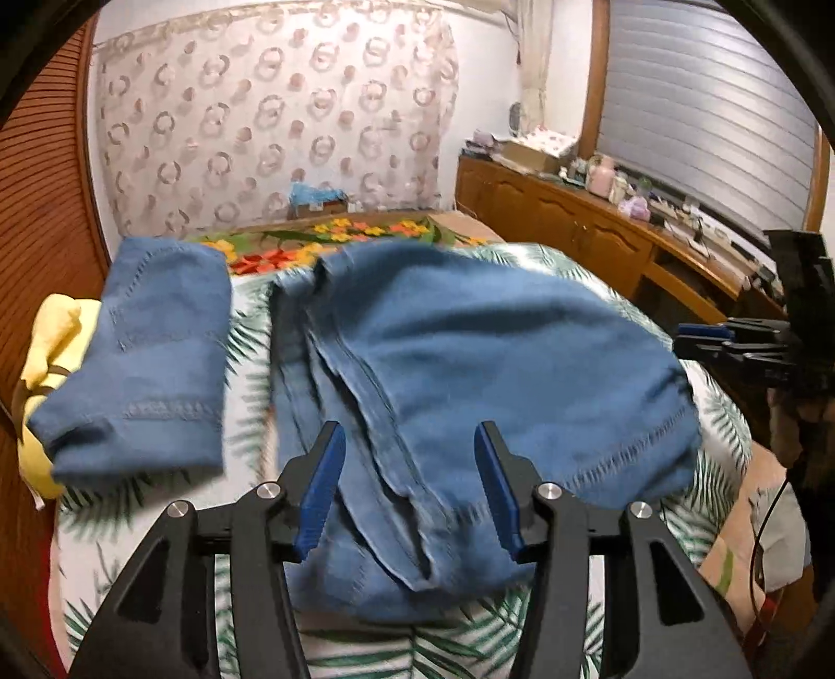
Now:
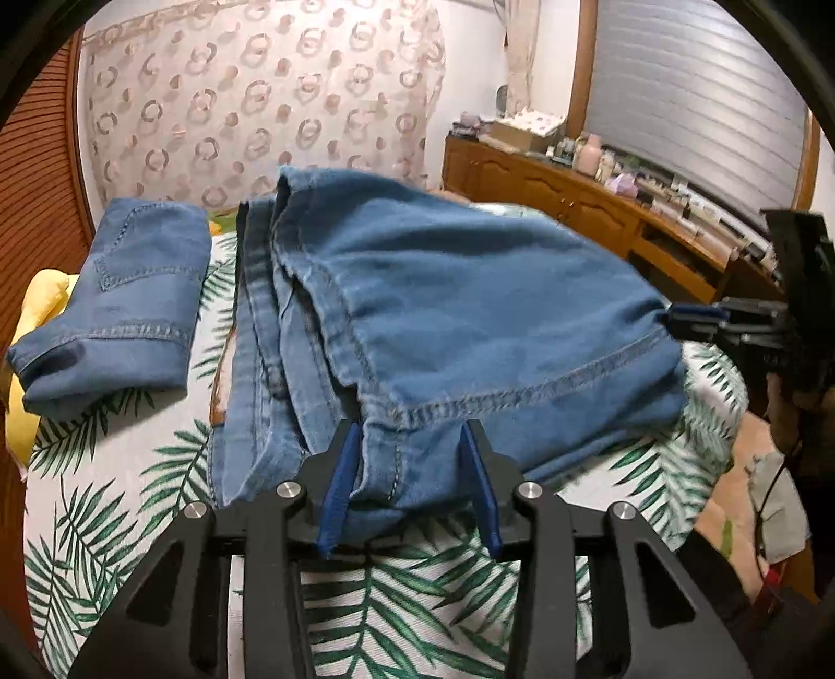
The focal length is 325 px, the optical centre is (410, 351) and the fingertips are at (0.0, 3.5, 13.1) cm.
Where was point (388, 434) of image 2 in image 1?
[443, 537]
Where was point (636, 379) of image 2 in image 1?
[655, 463]
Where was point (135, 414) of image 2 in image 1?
[171, 488]
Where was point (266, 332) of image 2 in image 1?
[309, 426]
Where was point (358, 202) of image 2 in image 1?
[392, 274]
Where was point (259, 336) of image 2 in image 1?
[301, 429]
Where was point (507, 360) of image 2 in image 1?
[542, 450]
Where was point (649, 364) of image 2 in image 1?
[668, 447]
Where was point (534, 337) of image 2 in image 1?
[566, 423]
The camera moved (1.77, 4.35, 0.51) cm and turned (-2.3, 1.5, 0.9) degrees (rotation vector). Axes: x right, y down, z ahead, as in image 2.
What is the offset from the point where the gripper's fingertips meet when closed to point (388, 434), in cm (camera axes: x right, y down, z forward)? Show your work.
Same point in image 1: (443, 537)
Lens distortion: too large to triangulate
Depth ≈ 11.1 cm
Right of the camera = (x - centre x) × depth / focal length = (388 - 410) × 11.1 / 325 = -0.8 cm
Down from the camera = (y - centre y) × depth / focal length = (434 - 351) × 11.1 / 325 = 2.8 cm
From the fingertips = (right, down, depth) - fingertips = (-0.8, 2.8, 11.1) - (0.0, 3.5, 13.1) = (-0.8, -0.7, -2.0) cm
Is that point where the fingertips would close? maybe
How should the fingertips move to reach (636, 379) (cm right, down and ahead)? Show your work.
Same point in image 1: (655, 463)
Lens distortion: too large to triangulate
Depth ≈ 14.7 cm
Right of the camera ≈ 12.5 cm
Down from the camera ≈ 1.6 cm
From the fingertips = (right, down, depth) - fingertips = (12.5, 1.6, 14.7) - (0.0, 3.5, 13.1) = (12.5, -1.9, 1.6) cm
Is that point where the fingertips would close? no
